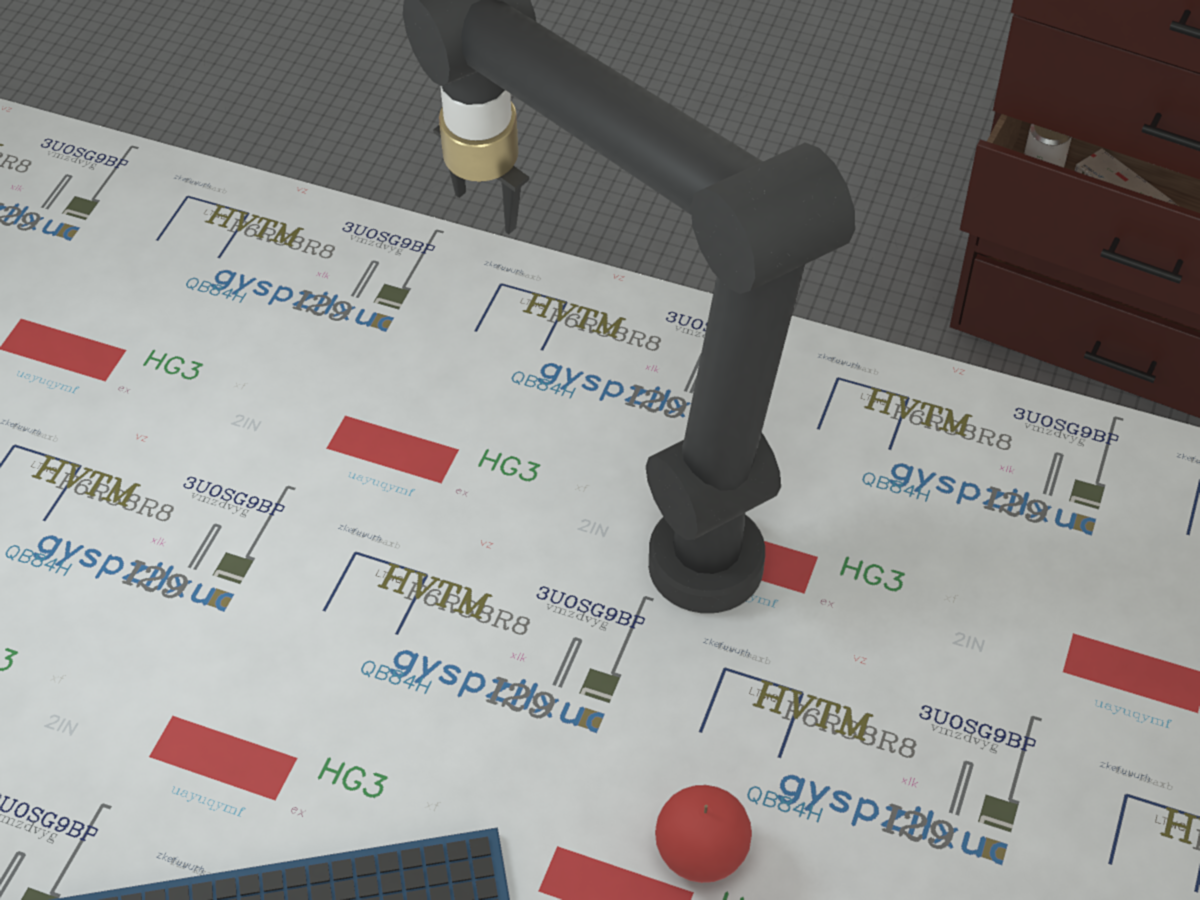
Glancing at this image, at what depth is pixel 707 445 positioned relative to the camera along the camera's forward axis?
5.513 ft

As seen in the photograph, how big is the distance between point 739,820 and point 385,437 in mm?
551

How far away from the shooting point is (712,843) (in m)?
1.636

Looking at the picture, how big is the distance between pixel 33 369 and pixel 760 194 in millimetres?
905

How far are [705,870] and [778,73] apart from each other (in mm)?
2007

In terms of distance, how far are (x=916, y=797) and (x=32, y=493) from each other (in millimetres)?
866

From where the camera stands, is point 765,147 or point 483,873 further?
point 765,147

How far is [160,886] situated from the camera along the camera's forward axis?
166.7 centimetres

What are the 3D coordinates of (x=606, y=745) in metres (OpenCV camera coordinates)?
(0.006, 0.255, 1.766)

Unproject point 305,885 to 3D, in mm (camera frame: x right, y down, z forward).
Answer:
(-241, 356, 1668)

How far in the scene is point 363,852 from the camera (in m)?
1.687

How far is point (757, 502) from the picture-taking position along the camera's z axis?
5.791 feet

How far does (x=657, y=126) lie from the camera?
5.021 feet

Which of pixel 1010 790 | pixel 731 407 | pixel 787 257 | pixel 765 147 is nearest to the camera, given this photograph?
pixel 787 257

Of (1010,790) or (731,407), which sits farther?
(1010,790)

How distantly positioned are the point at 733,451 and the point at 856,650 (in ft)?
0.854

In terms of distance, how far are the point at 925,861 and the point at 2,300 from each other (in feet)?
3.537

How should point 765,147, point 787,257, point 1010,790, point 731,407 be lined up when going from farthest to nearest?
point 765,147
point 1010,790
point 731,407
point 787,257

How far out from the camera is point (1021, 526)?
191.2 cm

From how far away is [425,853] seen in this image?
1.683 m

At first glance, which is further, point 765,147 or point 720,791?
point 765,147

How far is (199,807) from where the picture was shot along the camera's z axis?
172.7 centimetres

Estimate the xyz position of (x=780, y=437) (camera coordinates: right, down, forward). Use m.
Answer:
(0.175, -0.012, 1.976)
